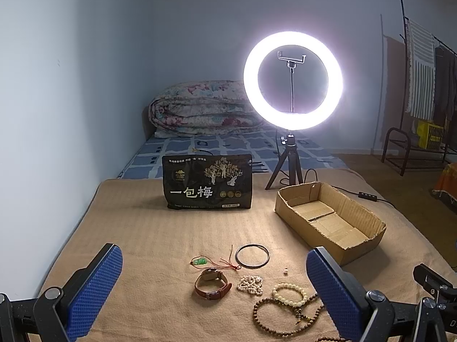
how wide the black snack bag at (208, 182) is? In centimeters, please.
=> Approximately 14.2cm.
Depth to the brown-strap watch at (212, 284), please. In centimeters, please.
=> Approximately 37.5cm.
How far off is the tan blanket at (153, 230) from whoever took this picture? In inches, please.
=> Approximately 20.2in.
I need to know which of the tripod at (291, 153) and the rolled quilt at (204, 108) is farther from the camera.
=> The rolled quilt.
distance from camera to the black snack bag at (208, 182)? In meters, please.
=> Approximately 0.576m.
